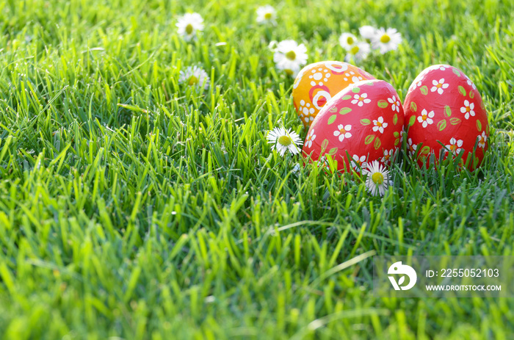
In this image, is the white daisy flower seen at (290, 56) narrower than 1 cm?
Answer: no
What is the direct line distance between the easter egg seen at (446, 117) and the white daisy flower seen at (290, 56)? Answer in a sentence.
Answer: The white daisy flower seen at (290, 56) lies at a distance from the easter egg seen at (446, 117) of about 14.6 cm.
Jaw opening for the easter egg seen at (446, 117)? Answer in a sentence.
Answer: The estimated width of the easter egg seen at (446, 117) is 4.3 cm.
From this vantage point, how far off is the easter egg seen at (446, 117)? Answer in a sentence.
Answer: In camera coordinates, the easter egg seen at (446, 117) has a depth of 40.0 cm.
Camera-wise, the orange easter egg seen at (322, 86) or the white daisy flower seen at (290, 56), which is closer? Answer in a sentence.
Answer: From the camera's viewpoint, the closer of the orange easter egg seen at (322, 86) and the white daisy flower seen at (290, 56) is the orange easter egg.
